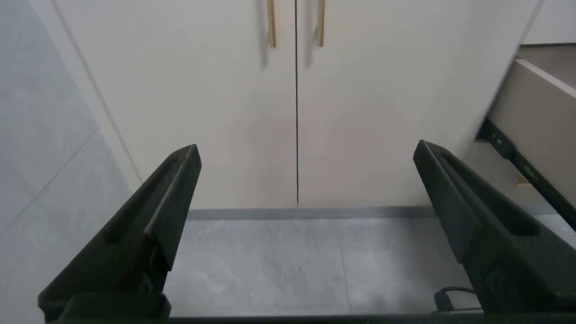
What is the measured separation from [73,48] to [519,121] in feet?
2.821

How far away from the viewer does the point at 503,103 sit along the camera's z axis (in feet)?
1.977

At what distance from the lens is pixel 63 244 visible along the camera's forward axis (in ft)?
1.818

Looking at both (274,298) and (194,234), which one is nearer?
(274,298)

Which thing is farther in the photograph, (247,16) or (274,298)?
(274,298)

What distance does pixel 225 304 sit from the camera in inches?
30.45

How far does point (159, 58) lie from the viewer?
55.9 cm

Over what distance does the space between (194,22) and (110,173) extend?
0.415 metres

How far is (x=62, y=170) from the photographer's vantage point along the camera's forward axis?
0.554 meters

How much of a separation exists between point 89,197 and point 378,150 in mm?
662

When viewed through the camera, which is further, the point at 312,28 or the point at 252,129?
the point at 252,129

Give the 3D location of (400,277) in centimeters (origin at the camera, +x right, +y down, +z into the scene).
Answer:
(31.8, 30.9, 81.8)

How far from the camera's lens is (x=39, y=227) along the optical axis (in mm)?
502

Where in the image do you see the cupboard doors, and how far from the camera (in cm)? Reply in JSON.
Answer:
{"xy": [297, 99], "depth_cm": 62.1}

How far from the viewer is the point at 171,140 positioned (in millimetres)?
685

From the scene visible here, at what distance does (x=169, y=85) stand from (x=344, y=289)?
66.6 centimetres

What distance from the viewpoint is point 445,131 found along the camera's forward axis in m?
0.675

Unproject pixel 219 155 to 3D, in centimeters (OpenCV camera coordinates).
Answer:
(-16.6, -2.9, 71.8)
